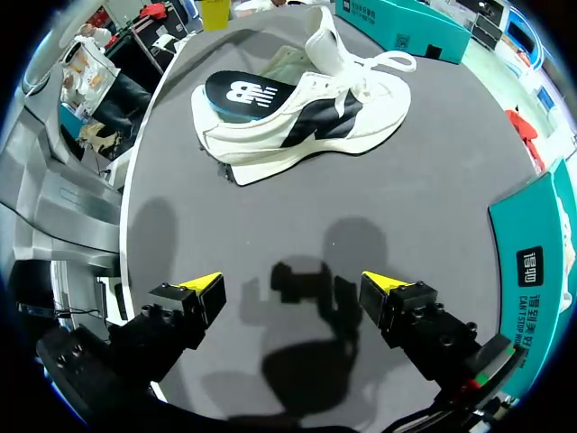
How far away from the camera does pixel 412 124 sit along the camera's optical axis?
23.3 cm

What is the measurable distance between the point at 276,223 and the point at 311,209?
0.144 ft

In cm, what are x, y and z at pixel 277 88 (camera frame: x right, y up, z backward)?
(-1.4, 12.9, -17.8)

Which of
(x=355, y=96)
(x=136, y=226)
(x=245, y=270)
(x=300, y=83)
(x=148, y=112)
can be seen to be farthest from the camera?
(x=148, y=112)

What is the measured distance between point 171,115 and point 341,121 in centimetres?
36.4

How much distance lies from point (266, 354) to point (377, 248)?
0.181 m

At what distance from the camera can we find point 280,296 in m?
0.197

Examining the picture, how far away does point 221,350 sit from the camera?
184 millimetres

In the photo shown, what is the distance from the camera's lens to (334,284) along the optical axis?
0.192 metres

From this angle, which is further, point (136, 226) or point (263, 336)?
point (136, 226)

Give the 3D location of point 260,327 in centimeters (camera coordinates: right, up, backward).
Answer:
(-3.5, -13.9, -18.9)

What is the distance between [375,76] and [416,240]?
0.681ft

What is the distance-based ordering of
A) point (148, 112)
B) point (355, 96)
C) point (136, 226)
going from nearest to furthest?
point (355, 96)
point (136, 226)
point (148, 112)

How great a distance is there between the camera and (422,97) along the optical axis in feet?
0.811

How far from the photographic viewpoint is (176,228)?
0.794 ft

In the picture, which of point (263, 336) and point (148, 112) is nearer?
point (263, 336)

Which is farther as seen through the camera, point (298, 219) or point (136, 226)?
point (136, 226)

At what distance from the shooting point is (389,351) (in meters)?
0.155

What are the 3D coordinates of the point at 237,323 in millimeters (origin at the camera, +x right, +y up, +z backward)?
(-64, -138, -193)

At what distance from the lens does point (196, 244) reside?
230 millimetres

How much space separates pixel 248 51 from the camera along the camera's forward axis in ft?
1.182

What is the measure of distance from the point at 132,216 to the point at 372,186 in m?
0.400

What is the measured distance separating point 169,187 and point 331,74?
0.282 metres
